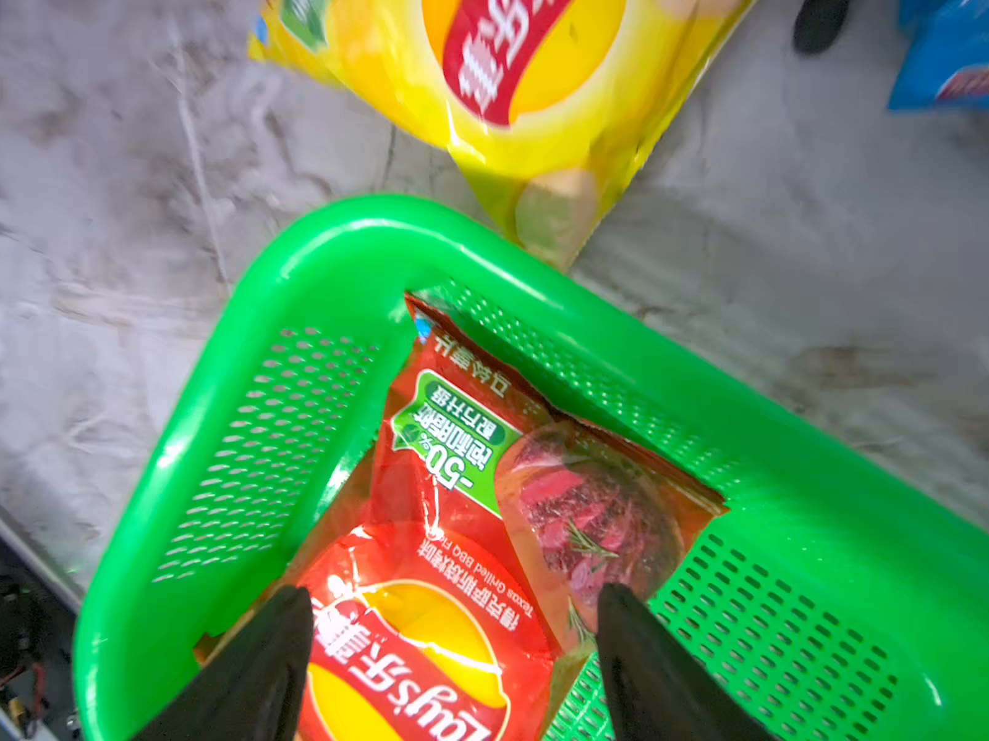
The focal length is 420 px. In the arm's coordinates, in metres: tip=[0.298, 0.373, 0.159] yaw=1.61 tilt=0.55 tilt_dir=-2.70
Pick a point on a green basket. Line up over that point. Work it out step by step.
Green basket: pixel (865, 619)
Going straight down, the gripper lands at: (496, 516)
Gap right in the image ≈ 0.160 m
Gap up in the image ≈ -0.051 m
Image right, in the arm's axes = (cos(yaw), sin(yaw)) = (cos(1.61), sin(1.61)) = (-0.039, 0.999)
Image up, in the arm's axes = (-sin(yaw), cos(yaw)) = (-0.999, -0.039)
Move = gap right · image right + gap up · image up = 0.160 · (-0.039, 0.999) + (-0.051) · (-0.999, -0.039) = (0.045, 0.162) m
Target = tip + move = (0.298, 0.373) + (0.045, 0.162) = (0.343, 0.535) m
Distance to move = √(0.045² + 0.162²) = 0.168 m
Lined up already (within 0.02 m)? 0.168 ≥ 0.02, so no
